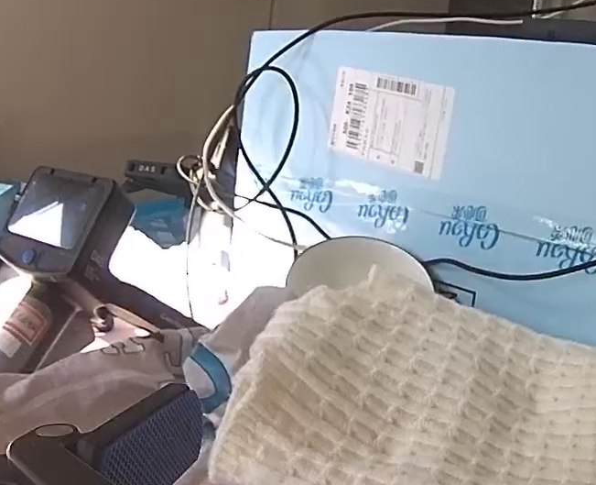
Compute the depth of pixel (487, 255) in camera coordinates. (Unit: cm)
48.9cm.
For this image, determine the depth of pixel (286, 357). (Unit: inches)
14.6in.
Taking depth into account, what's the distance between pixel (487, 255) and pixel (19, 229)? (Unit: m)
My estimate is 0.336m.
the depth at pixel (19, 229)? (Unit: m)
Its depth is about 0.445m.
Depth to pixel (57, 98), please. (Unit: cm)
That's 192.5cm.
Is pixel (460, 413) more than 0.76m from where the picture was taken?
No.
